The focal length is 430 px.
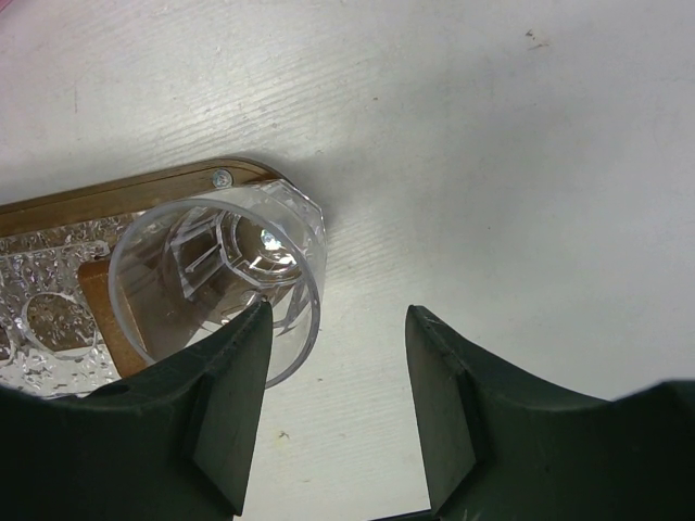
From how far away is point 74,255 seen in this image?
0.187 metres

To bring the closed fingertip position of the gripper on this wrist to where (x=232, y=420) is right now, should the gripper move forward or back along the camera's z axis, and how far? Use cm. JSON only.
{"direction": "back", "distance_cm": 5.3}

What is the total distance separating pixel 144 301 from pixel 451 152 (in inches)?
7.12

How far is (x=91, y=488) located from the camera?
49 mm

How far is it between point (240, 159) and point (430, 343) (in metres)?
0.191

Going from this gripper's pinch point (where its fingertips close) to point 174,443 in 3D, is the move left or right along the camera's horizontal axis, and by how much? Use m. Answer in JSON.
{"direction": "left", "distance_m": 0.023}

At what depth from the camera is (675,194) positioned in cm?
24.8

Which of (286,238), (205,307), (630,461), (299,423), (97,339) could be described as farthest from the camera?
(299,423)

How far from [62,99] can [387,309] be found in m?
0.238

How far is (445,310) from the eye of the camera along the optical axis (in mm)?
284

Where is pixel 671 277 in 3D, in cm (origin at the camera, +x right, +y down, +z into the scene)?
(20.5, 1.2, 26.6)

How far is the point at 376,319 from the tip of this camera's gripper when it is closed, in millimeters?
145

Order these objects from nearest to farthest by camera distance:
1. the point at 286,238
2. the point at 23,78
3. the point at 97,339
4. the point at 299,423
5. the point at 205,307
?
the point at 286,238 → the point at 97,339 → the point at 205,307 → the point at 23,78 → the point at 299,423

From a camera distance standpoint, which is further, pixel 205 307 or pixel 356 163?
pixel 356 163

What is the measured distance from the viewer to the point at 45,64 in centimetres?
24.7

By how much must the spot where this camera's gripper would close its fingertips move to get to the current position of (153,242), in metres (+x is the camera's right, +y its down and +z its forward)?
(-0.080, -0.026, 0.034)

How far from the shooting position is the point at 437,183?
10.06 inches

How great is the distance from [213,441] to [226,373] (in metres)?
0.014

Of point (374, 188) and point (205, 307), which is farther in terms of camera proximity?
point (374, 188)

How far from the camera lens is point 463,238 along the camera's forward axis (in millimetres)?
266

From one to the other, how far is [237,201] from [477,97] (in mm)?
152

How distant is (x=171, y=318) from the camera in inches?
7.77

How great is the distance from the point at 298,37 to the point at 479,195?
13.7 cm

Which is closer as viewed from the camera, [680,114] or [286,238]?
[286,238]

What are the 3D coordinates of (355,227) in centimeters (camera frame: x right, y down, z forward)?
(0.7, -2.0, 26.8)

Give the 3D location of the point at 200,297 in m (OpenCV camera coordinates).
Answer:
(-0.074, 0.020, 0.219)

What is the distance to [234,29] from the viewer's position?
23.4 centimetres
